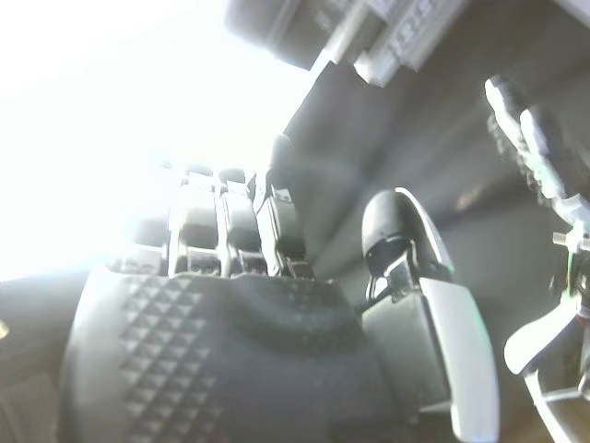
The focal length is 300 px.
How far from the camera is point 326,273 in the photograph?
0.979 metres

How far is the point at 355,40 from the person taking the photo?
19.2 centimetres
